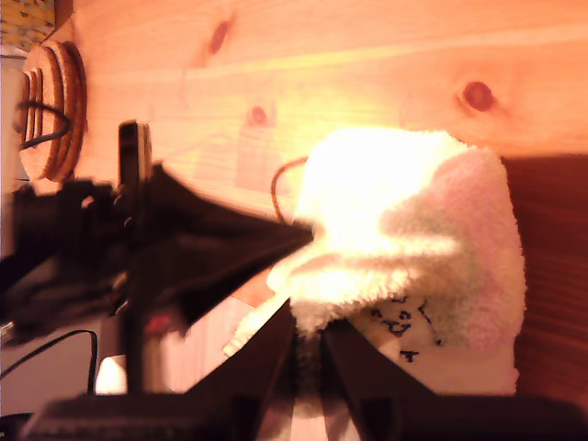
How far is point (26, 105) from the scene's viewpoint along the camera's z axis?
57.9 cm

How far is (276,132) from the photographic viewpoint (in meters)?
0.294

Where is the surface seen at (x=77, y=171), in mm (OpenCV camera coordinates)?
(-295, -65, 559)

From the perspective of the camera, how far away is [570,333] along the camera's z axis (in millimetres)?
173

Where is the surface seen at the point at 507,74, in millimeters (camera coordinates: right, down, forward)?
(93, -65, 188)

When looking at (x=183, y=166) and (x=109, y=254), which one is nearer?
(x=109, y=254)

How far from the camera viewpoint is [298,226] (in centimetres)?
22.3

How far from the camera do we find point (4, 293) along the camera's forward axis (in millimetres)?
169

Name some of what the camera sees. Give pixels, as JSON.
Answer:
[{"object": "towel", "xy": [404, 212]}]

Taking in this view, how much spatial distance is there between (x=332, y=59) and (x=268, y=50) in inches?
2.42

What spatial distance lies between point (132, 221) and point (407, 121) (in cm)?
14.8

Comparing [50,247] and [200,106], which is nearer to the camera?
[50,247]

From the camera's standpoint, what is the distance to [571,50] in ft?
0.561

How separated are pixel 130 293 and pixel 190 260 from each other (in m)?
0.028

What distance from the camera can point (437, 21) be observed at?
8.27 inches

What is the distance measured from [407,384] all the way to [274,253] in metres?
0.134

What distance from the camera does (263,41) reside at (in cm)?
30.2

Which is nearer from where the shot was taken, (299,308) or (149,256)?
(299,308)
